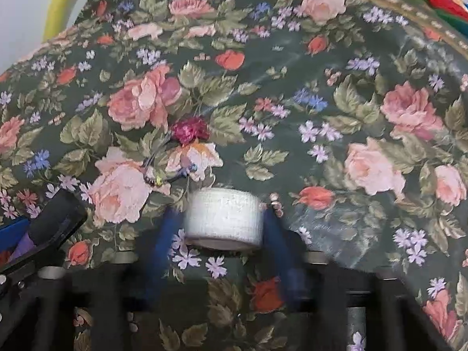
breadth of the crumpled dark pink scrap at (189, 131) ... 1.0 inches
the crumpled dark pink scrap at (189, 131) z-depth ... 6.9 inches
